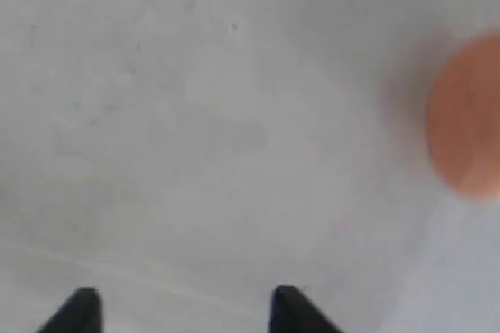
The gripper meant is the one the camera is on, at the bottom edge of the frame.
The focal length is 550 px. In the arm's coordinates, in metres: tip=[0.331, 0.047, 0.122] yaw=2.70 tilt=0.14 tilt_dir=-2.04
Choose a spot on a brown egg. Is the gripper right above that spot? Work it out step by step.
Brown egg: pixel (487, 118)
Going straight down, the gripper lands at: (181, 190)
Error right in the image ≈ 0.106 m
Error up in the image ≈ 0.039 m
Image right, in the arm's axes = (cos(yaw), sin(yaw)) = (cos(2.70), sin(2.70)) = (-0.904, 0.427)
Image up, in the arm's axes = (-sin(yaw), cos(yaw)) = (-0.427, -0.904)
Move = error right * image right + error up * image up = 0.106 * (-0.904, 0.427) + 0.039 * (-0.427, -0.904) = (-0.112, 0.010) m
New position = tip + move = (0.331, 0.047) + (-0.112, 0.010) = (0.219, 0.057) m
Length of the move = sqrt((-0.112)^2 + 0.010^2) = 0.112 m
Lined up (within 0.02 m)? 0.112 >= 0.02, so no
